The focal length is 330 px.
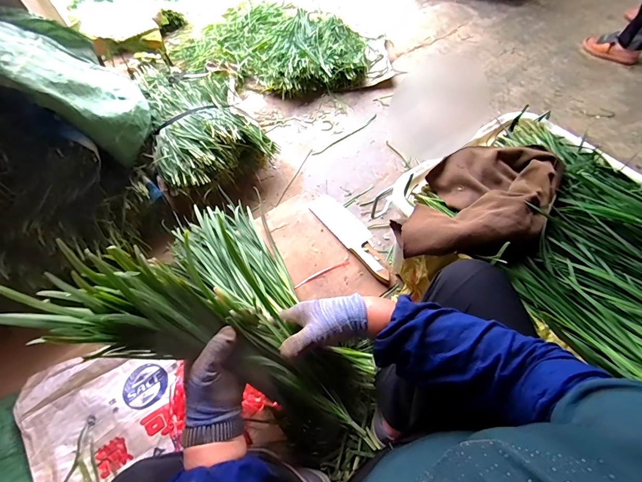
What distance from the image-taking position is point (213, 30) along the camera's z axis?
1721 mm

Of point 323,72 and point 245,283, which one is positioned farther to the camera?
point 323,72

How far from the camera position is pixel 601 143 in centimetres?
131.3

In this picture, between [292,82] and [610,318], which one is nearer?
[610,318]

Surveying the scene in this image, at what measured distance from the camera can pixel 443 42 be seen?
1672 mm

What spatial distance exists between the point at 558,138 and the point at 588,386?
701mm

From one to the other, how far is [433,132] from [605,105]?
2.252 feet

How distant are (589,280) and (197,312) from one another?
0.69 metres

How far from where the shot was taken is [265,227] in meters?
0.82

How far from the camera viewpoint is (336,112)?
143.5 cm

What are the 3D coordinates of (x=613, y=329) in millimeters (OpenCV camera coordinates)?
(500, 152, 557)

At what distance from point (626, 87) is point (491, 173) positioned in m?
1.32

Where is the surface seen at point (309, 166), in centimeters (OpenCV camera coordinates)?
(-4.4, -29.1, 127.2)

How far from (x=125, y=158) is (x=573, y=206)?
1.18 m

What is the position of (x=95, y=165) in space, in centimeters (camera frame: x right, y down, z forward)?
(-64.1, -21.5, 92.5)

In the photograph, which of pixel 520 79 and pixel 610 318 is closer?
pixel 610 318

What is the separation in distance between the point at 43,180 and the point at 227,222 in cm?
51.8

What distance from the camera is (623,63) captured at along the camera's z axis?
5.210ft

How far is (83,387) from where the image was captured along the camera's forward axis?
0.88 m

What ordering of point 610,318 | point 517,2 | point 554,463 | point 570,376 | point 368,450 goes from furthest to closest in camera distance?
point 517,2 → point 368,450 → point 610,318 → point 570,376 → point 554,463

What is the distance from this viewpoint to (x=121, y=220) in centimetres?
103.2

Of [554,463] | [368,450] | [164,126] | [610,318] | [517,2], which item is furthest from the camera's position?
[517,2]

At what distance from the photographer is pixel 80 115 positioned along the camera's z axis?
84.0cm
